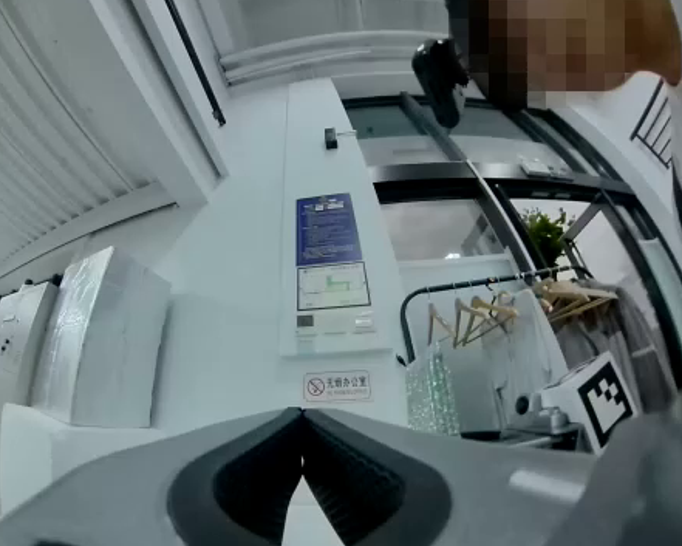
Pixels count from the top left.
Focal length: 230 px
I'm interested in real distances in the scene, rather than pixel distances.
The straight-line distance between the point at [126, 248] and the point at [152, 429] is 1313 millimetres.
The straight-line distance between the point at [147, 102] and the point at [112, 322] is 1069 millimetres.
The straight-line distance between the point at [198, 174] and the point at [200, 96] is 517 millimetres.
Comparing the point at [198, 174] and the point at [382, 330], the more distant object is the point at [198, 174].
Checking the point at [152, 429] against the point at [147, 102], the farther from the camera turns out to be the point at [147, 102].
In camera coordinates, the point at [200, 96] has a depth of 1144 millimetres.
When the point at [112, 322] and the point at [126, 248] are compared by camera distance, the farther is the point at [126, 248].
